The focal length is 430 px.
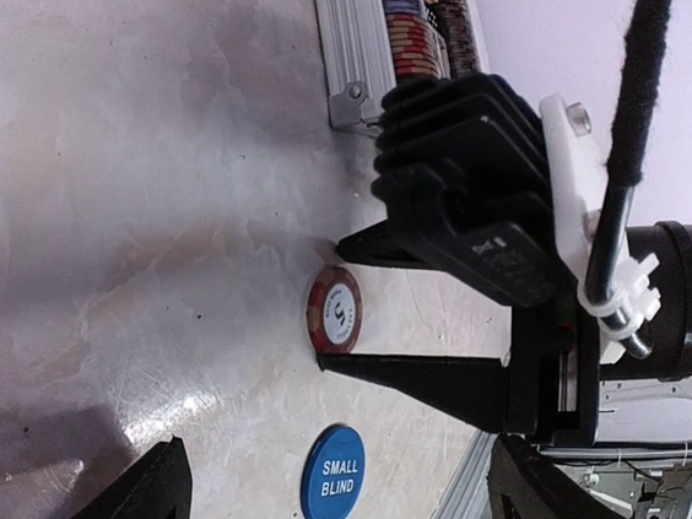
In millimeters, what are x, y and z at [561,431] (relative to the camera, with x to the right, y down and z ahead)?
(62, 49, 108)

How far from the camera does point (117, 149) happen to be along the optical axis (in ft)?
0.32

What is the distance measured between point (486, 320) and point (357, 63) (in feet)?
1.17

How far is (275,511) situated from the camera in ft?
0.47

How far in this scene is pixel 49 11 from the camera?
7.7cm

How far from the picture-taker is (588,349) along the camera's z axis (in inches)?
4.34

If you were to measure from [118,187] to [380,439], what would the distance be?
18.7 cm

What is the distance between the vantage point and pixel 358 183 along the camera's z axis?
21.2cm

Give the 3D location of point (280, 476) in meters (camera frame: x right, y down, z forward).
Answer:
(-0.024, 0.081, 0.148)

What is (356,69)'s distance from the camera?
17.8cm

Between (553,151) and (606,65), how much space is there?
0.76 meters

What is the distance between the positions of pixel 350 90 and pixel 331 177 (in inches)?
1.57

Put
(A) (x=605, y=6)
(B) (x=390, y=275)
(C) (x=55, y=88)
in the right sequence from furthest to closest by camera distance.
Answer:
(A) (x=605, y=6) → (B) (x=390, y=275) → (C) (x=55, y=88)

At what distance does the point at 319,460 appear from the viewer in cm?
16.6

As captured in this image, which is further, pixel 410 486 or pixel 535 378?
pixel 410 486

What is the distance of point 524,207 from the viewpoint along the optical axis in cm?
6.7

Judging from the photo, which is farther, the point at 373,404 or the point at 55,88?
the point at 373,404

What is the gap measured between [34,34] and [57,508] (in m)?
0.11

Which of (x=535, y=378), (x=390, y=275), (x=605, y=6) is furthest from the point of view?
(x=605, y=6)

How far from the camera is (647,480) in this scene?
2.191ft

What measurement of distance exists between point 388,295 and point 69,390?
0.578ft

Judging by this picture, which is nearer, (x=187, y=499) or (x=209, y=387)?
(x=187, y=499)

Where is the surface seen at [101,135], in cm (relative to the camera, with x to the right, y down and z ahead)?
(-6.1, -3.1, 9.3)
